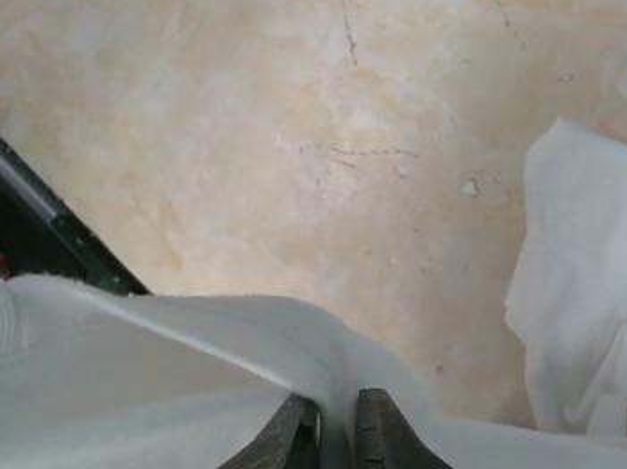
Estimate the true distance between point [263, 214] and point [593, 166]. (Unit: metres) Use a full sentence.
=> The direct distance between point [263, 214] and point [593, 166] works out to 0.177 metres.
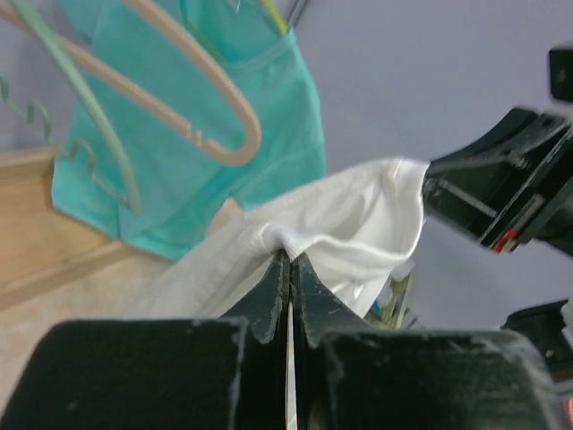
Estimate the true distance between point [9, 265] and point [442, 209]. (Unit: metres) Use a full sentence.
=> The direct distance between point [9, 265] and point [442, 209] works out to 0.642 metres.
